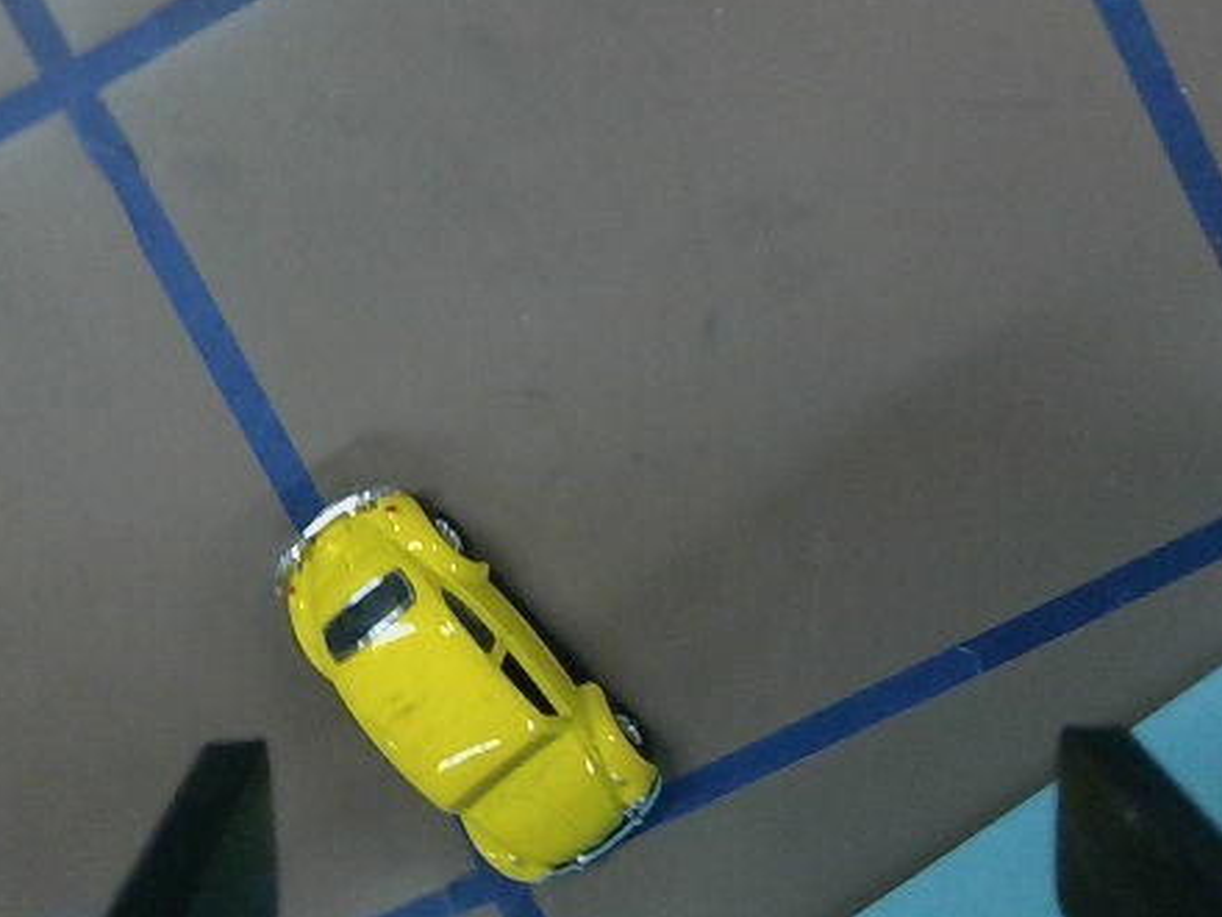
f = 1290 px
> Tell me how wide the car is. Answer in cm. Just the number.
4.7
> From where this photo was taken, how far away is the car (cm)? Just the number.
31.4
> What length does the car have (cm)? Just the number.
11.2
